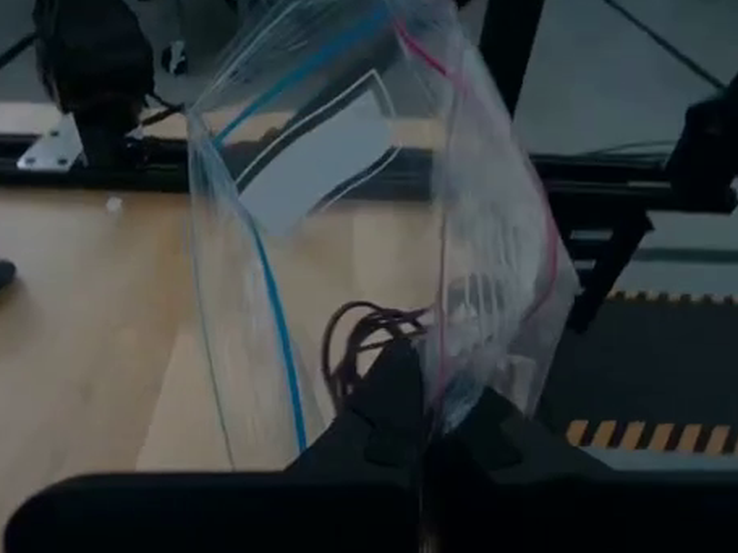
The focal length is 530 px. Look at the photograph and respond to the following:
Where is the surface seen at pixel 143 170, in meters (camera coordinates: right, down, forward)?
(-0.219, -0.103, 0.507)

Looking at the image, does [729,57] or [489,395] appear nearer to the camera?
[489,395]

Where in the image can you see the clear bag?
(352, 191)

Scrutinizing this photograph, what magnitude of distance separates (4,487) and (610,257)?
55.3 cm

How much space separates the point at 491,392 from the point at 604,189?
507mm

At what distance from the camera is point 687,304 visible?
144.8 cm

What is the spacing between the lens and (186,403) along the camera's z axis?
339mm

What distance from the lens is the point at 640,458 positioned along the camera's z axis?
1.09m

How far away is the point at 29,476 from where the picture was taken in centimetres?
29.7

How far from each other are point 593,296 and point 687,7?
3.81m

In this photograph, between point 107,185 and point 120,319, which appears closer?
point 120,319

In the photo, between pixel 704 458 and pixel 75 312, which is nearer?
pixel 75 312

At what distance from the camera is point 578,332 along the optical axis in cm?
65.0

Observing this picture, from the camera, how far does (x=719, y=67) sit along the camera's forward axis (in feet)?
8.94

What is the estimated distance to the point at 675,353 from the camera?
1307 mm

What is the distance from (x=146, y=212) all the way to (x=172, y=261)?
79mm

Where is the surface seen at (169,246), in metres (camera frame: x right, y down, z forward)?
(-0.173, -0.026, 0.455)

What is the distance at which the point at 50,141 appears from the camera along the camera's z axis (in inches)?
20.69
